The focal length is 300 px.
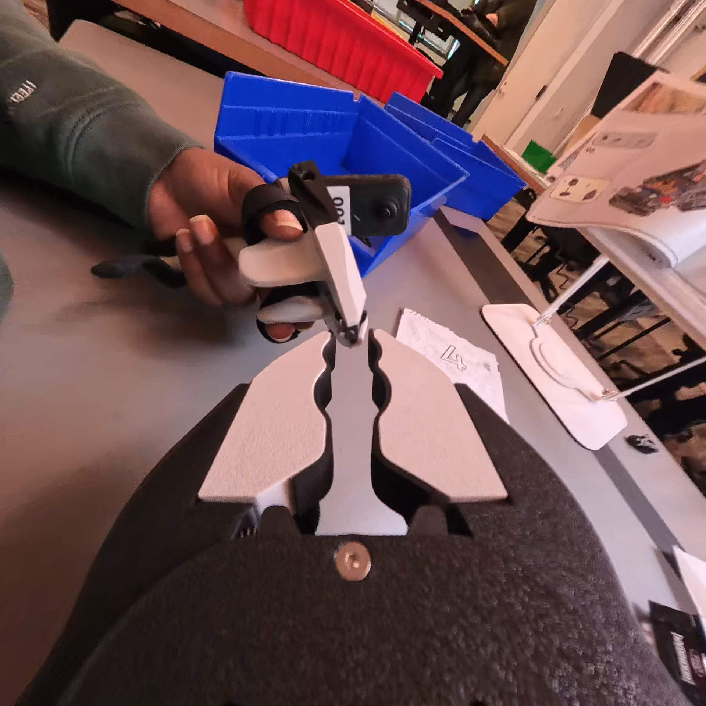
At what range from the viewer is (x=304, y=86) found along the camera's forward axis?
34.7 cm

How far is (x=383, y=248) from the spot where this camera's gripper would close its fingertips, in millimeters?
174

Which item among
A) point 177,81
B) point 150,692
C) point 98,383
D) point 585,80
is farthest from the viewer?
point 585,80

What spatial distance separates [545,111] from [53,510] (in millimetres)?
5957

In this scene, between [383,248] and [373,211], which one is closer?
[373,211]

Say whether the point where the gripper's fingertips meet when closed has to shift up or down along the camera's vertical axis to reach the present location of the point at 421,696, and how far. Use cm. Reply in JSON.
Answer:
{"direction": "down", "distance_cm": 5.1}

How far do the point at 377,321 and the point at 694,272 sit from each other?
30.3 cm

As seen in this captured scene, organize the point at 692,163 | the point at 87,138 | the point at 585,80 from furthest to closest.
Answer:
the point at 585,80 > the point at 692,163 > the point at 87,138

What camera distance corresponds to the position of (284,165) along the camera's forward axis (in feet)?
1.309

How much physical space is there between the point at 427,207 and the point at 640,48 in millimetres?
5753

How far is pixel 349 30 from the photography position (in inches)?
22.94

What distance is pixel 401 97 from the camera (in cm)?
62.6

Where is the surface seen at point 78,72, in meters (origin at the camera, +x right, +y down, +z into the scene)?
(-0.181, -0.185, 0.196)

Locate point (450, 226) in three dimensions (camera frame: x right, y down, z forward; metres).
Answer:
(0.196, -0.252, 0.592)

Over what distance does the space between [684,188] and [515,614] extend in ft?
1.290

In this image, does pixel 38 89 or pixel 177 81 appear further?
pixel 177 81

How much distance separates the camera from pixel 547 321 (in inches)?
18.06

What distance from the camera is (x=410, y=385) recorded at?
0.094m

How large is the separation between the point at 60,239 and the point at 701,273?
543 millimetres

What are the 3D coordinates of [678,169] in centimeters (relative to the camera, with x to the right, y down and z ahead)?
(29.9, -16.8, 27.2)

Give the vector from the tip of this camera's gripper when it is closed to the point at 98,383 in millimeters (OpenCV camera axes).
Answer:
(-148, 26, 28)

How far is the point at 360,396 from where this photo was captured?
25.0cm

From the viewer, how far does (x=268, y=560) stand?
0.162 feet

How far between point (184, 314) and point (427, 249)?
0.385 metres

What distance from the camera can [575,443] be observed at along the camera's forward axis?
34.4 cm

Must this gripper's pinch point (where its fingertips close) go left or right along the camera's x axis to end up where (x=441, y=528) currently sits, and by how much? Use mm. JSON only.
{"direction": "right", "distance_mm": 17}

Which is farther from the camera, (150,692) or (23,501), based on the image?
(23,501)
